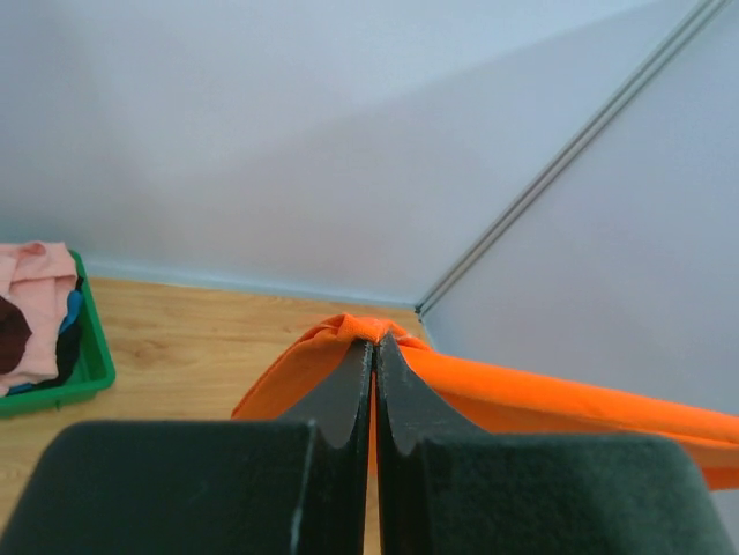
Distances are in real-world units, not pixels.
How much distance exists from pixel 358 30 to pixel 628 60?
54.4 cm

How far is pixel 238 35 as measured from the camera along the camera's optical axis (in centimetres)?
57.8

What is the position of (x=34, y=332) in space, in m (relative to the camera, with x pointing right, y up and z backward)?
(-0.437, -0.066, -0.567)

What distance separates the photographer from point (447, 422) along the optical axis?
78 mm

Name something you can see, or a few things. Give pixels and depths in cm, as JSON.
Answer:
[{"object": "light pink t-shirt", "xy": [35, 279], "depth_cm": 61.0}, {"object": "green plastic bin", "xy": [99, 364], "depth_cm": 61.7}]

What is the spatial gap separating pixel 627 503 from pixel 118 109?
2.337ft

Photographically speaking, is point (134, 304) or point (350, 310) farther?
point (350, 310)

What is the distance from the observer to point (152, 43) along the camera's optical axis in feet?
1.80

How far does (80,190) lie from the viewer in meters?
0.66

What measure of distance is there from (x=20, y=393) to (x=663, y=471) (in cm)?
72.3

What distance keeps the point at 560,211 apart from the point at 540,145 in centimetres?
15.1

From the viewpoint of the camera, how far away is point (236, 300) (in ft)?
2.93

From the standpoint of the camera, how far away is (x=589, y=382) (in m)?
0.90

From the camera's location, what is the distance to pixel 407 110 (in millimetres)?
758

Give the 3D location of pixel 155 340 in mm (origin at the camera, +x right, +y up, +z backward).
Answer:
(-367, -99, -741)

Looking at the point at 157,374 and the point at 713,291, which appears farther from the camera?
the point at 713,291

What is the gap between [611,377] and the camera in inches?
34.13

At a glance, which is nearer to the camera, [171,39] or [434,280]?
[171,39]
